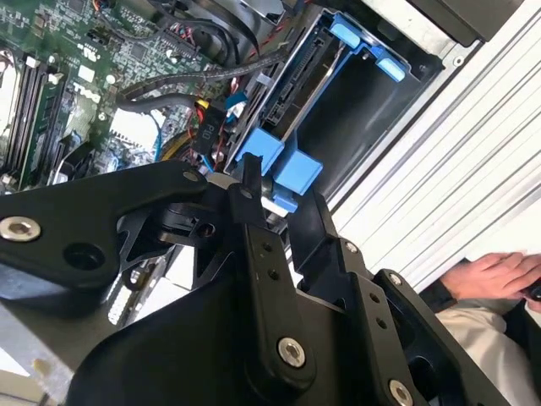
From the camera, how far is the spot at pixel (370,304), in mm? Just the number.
91
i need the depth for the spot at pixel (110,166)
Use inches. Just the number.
14.6
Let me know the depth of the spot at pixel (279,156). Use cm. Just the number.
23.2
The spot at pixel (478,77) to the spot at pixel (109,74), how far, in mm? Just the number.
357
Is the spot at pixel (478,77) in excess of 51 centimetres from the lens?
Nope
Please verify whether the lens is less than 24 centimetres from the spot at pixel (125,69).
Nope
